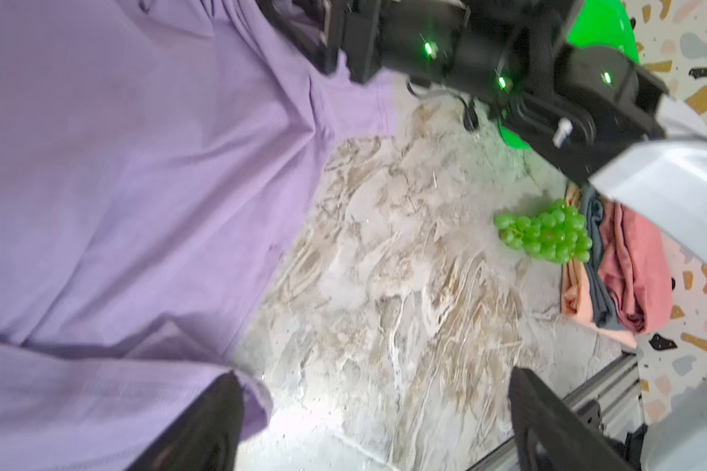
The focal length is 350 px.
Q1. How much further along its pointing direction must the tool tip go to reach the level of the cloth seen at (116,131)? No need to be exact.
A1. 0.16 m more.

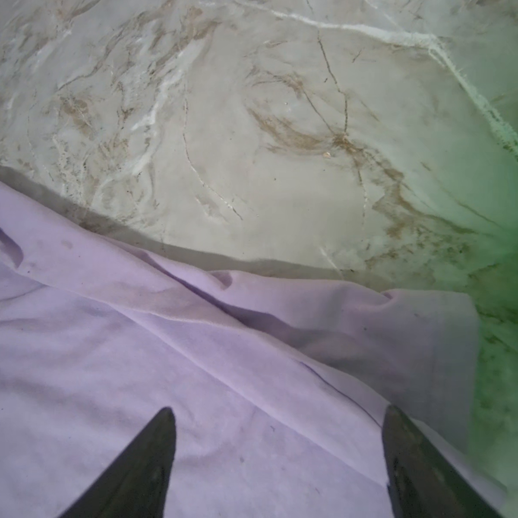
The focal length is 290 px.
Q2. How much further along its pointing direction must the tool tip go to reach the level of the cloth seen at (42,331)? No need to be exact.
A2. 0.12 m more.

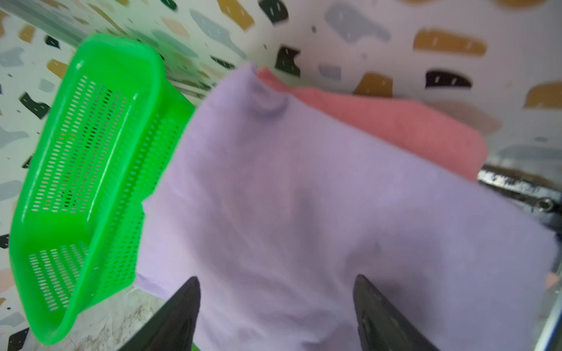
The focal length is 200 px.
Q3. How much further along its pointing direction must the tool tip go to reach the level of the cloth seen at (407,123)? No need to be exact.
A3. 0.07 m more.

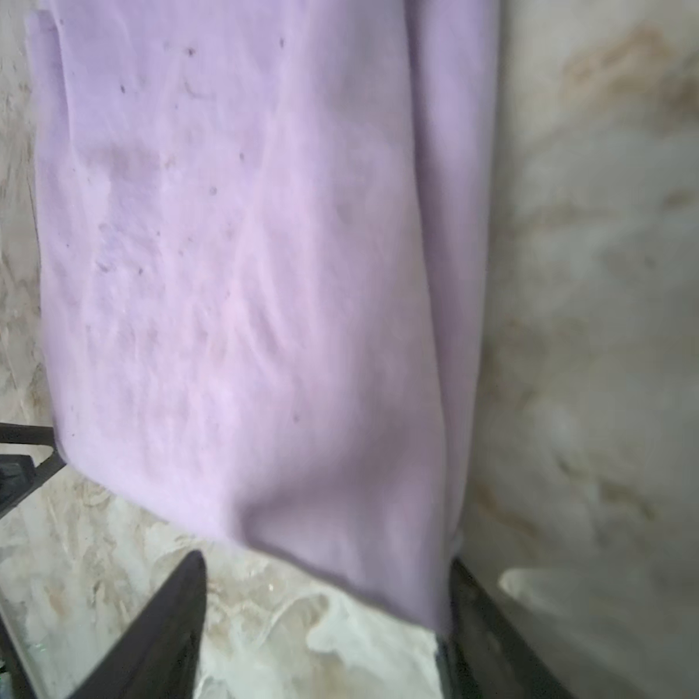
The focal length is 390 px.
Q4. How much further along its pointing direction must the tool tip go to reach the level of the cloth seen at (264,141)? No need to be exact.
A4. 0.04 m more.

